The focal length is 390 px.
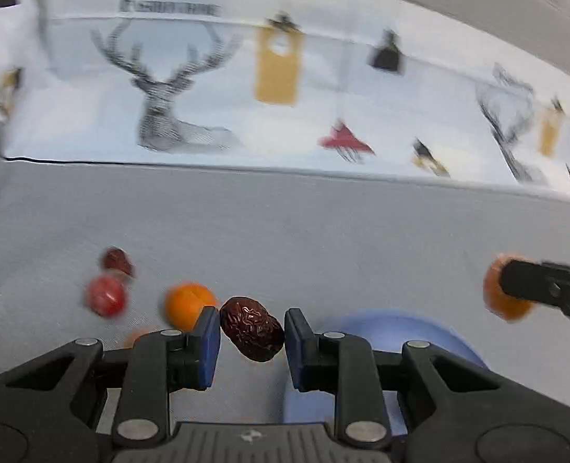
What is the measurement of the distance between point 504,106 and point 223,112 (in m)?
0.529

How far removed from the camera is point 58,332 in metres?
0.257

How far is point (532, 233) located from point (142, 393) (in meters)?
0.616

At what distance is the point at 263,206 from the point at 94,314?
209 millimetres

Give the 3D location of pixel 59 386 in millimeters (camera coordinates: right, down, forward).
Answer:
(-47, 33, 67)

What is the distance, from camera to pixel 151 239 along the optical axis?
34.5 centimetres

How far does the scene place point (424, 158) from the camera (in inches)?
22.41

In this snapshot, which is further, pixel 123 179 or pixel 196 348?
pixel 123 179

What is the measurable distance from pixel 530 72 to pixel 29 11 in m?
0.849

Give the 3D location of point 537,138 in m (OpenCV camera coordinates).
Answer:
(0.542, -0.192, 0.687)

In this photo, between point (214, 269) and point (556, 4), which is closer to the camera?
point (214, 269)

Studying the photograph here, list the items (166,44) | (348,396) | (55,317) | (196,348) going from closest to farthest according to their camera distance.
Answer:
1. (348,396)
2. (196,348)
3. (55,317)
4. (166,44)

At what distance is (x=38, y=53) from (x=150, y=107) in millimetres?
178

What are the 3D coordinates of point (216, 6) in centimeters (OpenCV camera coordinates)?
(-8.6, -29.8, 44.8)

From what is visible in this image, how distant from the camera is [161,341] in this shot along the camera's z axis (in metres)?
0.100

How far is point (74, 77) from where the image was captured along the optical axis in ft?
1.434

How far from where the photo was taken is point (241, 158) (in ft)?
1.519

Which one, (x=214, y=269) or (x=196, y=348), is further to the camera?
(x=214, y=269)

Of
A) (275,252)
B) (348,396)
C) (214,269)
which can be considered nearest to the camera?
(348,396)

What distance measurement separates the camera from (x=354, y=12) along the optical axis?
1.627 feet

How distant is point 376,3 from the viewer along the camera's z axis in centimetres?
49.3

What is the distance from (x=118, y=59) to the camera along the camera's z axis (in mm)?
446

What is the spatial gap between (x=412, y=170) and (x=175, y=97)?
1.133ft
